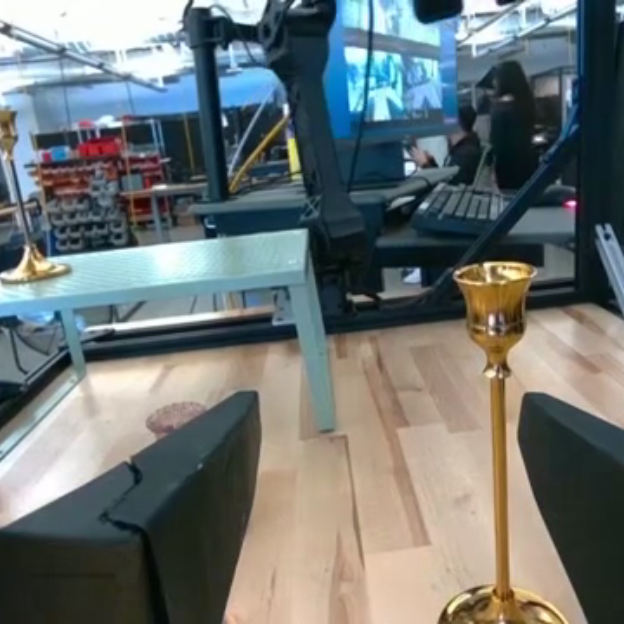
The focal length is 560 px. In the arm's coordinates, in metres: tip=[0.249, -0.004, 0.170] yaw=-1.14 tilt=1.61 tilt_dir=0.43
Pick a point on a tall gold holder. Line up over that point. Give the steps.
Tall gold holder: at (493, 283)
Spot straight below the gripper: below the image
Gap right in the image: about 0.046 m
Gap up in the image: about 0.103 m
Image right, in the arm's axes = (cos(yaw), sin(yaw)) = (cos(-1.14), sin(-1.14)) = (0.418, -0.909)
Image up, in the arm's axes = (-sin(yaw), cos(yaw)) = (0.909, 0.418)
Move = gap right * image right + gap up * image up = 0.046 * (0.418, -0.909) + 0.103 * (0.909, 0.418) = (0.113, 0.001) m
Goal = tip + move = (0.249, -0.004) + (0.113, 0.001) = (0.362, -0.003) m
Length of the move = sqrt(0.113^2 + 0.001^2) = 0.113 m
Already lined up (within 0.02 m)? 0.113 >= 0.02, so no
